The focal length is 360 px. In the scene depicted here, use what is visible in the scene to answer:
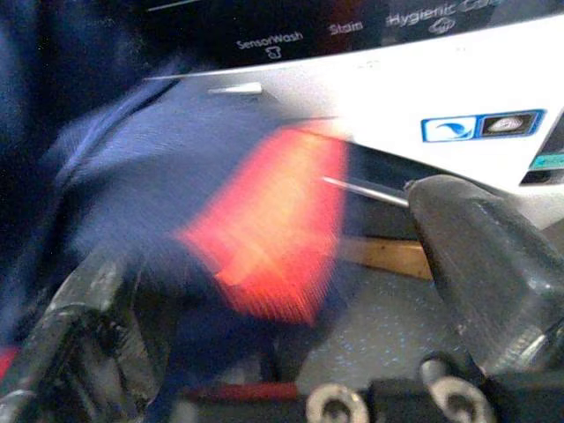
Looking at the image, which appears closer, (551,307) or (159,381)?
(551,307)

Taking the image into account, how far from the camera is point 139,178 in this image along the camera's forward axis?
0.260 feet

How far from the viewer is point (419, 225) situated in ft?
0.28

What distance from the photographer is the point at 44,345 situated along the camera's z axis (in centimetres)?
5.5

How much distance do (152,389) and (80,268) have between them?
0.03 metres

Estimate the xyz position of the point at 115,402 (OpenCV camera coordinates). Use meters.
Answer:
(-0.030, 0.035, 0.064)

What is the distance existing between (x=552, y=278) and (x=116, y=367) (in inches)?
2.95

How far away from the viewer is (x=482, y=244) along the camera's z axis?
0.211 ft

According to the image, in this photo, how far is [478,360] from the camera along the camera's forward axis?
68 millimetres

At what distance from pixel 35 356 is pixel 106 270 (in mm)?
17

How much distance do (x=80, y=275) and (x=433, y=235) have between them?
7.3 cm

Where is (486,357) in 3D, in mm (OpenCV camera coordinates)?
(38, 28, 65)

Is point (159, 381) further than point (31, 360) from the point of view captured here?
Yes

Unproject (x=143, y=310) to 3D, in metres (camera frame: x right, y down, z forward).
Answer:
(-0.026, 0.020, 0.067)

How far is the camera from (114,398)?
0.06 metres

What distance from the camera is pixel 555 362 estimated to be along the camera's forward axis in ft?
0.18

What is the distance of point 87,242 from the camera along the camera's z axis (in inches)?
2.87

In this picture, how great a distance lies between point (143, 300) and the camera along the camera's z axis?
0.07 metres
